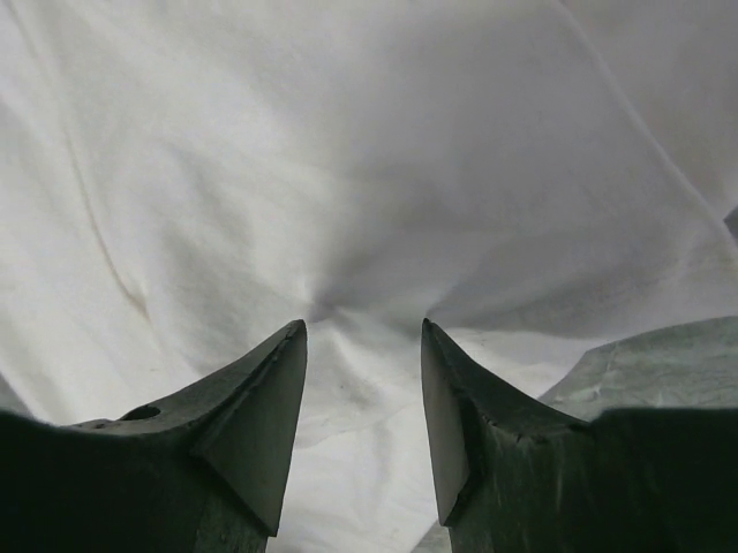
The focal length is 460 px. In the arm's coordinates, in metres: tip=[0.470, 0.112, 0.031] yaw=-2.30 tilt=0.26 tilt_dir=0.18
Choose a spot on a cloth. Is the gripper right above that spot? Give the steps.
Cloth: pixel (505, 172)
Where the gripper would land: (366, 317)
Offset right in the image ≈ 0.036 m
Offset up in the image ≈ 0.055 m
Image right, in the arm's axes = (cos(yaw), sin(yaw)) = (cos(-2.30), sin(-2.30)) = (-0.666, -0.746)
Image up, in the arm's axes = (-sin(yaw), cos(yaw)) = (0.746, -0.666)
Move = offset right × image right + offset up × image up = 0.036 × (-0.666, -0.746) + 0.055 × (0.746, -0.666) = (0.017, -0.063) m
New position = tip + move = (0.470, 0.112) + (0.017, -0.063) = (0.487, 0.049) m
Distance to move = √(0.017² + (-0.063)²) = 0.065 m
Lined up (within 0.02 m)? 0.065 ≥ 0.02, so no
